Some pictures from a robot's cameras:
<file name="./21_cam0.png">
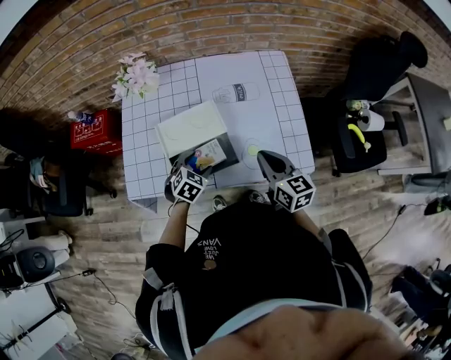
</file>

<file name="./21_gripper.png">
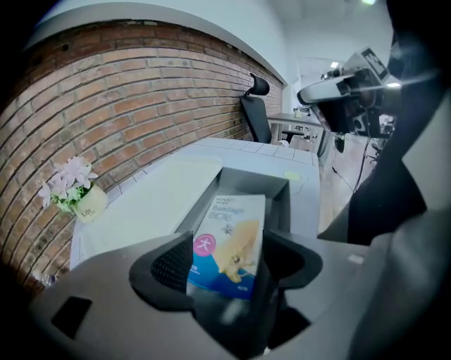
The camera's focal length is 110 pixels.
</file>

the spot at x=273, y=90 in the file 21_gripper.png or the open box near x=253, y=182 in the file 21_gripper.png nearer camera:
the open box near x=253, y=182 in the file 21_gripper.png
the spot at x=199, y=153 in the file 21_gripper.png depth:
18.2 inches
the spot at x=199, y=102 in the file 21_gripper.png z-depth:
21.0 inches
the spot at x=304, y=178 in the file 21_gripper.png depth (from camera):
9.8 inches
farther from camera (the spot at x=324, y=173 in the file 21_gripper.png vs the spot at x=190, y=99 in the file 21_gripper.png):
the spot at x=324, y=173 in the file 21_gripper.png
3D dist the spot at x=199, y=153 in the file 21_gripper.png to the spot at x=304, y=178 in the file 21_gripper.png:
16.2 inches
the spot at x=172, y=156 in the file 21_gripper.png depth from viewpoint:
19.0 inches
